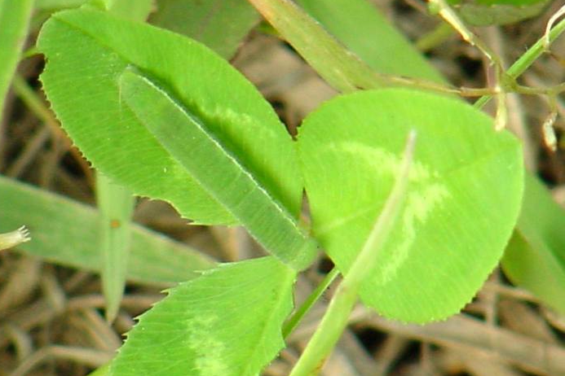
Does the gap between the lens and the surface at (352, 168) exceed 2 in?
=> yes
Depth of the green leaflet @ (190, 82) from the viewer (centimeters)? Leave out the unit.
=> 11.1
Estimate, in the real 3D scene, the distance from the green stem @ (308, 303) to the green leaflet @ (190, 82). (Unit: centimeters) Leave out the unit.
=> 2.0
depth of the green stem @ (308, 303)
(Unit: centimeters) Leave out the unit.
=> 11.4
